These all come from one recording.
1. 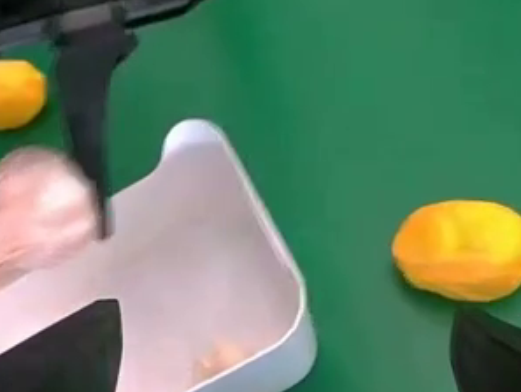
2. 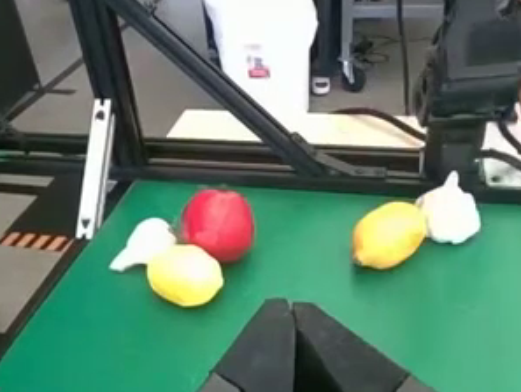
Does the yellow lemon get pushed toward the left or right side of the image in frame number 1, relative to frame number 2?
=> Right.
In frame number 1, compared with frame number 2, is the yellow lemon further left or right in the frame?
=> Right.
